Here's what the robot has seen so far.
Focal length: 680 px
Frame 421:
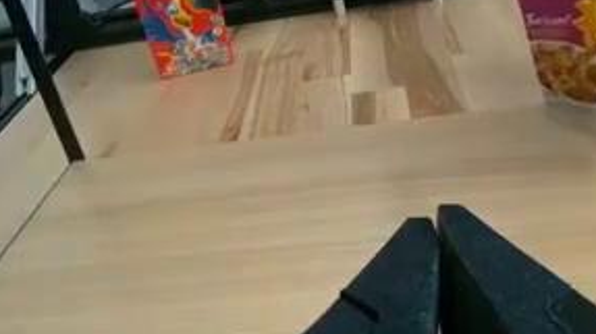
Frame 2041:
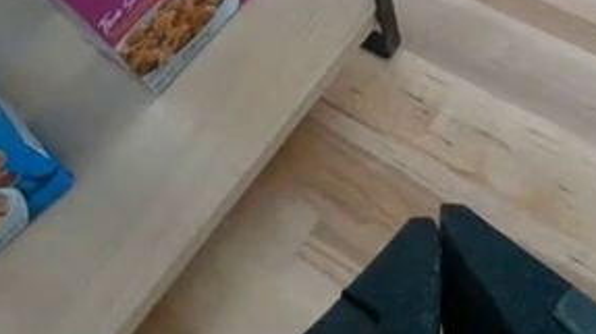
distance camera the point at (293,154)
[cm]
33.9

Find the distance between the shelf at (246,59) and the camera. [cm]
31.0

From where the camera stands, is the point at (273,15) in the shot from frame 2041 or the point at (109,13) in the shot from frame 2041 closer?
point at (109,13) in the shot from frame 2041

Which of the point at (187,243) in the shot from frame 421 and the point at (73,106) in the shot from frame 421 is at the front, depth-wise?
point at (187,243) in the shot from frame 421

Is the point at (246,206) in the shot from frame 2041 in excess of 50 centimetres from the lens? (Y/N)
N

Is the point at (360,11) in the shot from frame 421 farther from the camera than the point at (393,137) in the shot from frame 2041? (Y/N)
Y

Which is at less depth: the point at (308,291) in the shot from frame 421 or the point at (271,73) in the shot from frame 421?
point at (308,291) in the shot from frame 421

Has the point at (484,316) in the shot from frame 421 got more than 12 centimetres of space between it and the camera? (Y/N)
N

